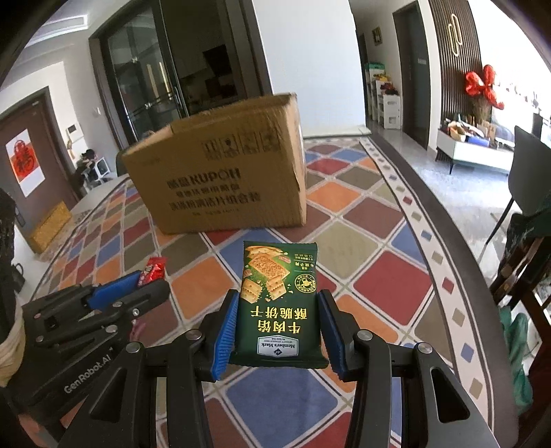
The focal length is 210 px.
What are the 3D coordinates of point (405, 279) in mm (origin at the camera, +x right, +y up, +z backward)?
(128, -42, -184)

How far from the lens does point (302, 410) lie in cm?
11.8

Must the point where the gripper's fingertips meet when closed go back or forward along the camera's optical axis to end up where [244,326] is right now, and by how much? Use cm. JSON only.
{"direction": "back", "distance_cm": 2.9}

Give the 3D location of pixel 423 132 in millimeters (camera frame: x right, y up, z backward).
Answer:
(2005, 1442, -2159)

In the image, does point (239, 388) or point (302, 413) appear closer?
point (302, 413)

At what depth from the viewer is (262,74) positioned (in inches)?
41.96

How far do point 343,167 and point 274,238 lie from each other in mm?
220

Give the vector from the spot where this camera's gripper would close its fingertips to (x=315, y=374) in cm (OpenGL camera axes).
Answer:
(2.8, -7.0, -1.0)

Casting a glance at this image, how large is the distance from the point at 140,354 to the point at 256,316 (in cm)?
6.1

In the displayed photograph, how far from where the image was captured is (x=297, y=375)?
14.2 cm

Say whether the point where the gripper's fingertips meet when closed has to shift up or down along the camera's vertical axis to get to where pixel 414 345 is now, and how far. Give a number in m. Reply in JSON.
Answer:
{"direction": "down", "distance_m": 0.054}

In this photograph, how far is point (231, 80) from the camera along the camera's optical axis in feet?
8.963

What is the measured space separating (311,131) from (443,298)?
1.983 ft

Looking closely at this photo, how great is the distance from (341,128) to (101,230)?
0.767 m

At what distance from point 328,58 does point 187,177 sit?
4.367 ft

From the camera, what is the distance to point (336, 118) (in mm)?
1230

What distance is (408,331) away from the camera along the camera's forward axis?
14.6 cm

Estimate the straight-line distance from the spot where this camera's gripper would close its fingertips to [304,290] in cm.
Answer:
2.1

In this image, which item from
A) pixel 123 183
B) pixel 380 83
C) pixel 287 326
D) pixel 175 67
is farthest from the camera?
pixel 380 83

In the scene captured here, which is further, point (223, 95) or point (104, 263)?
point (223, 95)

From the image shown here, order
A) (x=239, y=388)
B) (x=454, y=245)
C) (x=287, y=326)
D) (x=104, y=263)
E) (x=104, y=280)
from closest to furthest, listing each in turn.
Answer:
(x=287, y=326) < (x=239, y=388) < (x=454, y=245) < (x=104, y=280) < (x=104, y=263)

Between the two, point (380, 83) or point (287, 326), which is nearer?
point (287, 326)

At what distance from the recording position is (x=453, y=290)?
0.158 metres

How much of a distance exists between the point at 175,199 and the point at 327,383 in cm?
27.1

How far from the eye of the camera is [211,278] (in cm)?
23.4

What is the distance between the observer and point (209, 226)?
291 millimetres

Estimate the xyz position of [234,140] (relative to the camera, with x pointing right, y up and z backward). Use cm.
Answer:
(-4.4, 9.7, -19.5)
